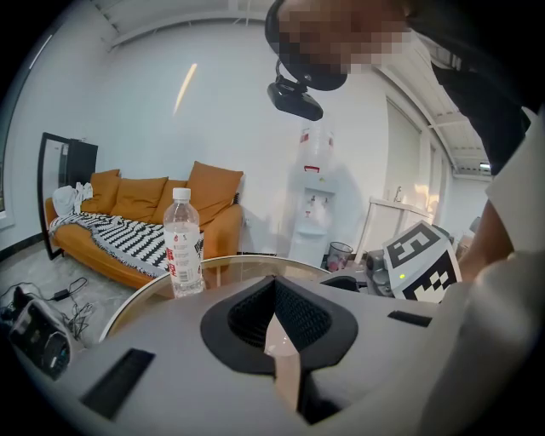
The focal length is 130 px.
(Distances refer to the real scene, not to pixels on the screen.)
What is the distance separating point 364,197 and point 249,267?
4.810 feet

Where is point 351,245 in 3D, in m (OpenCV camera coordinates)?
(0.944, 0.378, 1.358)

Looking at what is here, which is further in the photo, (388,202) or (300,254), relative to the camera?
(388,202)

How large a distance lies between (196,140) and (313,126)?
937 mm

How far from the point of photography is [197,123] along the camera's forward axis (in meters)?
0.857

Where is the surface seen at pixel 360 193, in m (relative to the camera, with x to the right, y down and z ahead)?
(0.988, -0.226, 1.251)

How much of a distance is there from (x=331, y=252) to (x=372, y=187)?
92.4cm

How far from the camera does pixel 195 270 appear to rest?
8.32 inches

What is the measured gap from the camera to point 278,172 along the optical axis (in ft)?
3.460

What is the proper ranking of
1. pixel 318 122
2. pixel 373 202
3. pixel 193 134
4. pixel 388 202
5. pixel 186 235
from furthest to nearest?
pixel 373 202
pixel 388 202
pixel 193 134
pixel 318 122
pixel 186 235

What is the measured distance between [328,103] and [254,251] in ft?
5.435

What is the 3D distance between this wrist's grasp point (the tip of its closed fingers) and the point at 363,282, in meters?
0.131

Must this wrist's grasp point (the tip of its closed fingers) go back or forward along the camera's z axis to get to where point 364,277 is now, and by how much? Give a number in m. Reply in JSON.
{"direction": "forward", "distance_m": 0.040}

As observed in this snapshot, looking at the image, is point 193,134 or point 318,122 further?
point 193,134

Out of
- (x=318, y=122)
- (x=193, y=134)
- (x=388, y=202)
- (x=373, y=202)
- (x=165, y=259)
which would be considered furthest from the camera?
(x=373, y=202)

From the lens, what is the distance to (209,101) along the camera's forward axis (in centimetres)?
83.0

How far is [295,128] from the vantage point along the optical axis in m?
1.000

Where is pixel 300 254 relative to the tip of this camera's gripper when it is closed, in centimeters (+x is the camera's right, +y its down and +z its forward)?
(20.0, 24.2, 79.3)

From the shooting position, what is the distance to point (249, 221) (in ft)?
3.609

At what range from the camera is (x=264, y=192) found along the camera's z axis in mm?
1069

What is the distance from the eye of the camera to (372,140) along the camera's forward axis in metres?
1.159

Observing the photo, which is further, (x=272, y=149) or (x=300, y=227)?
(x=272, y=149)

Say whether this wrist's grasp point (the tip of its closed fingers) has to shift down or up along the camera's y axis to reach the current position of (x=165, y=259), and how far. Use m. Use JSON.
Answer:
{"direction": "down", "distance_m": 0.133}

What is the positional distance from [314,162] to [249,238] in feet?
2.705

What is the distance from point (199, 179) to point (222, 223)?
1.968 feet

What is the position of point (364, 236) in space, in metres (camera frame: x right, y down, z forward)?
(1.101, 0.265, 1.310)

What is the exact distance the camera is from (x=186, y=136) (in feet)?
2.830
